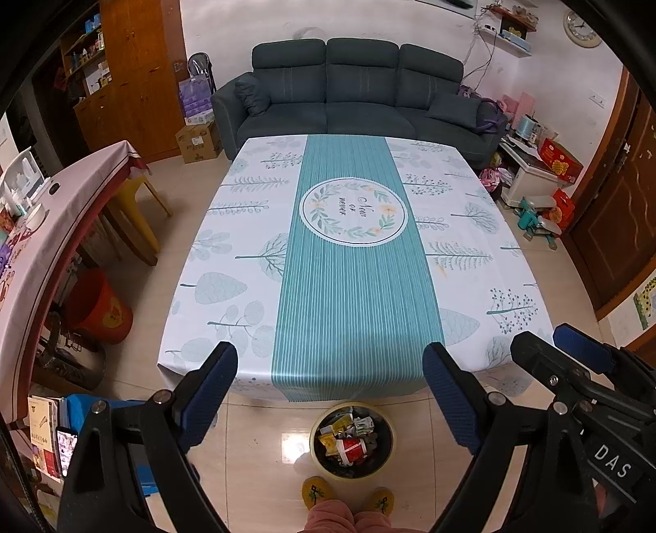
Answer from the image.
Query: Can you see the worktop? Return a boolean.
Result: True
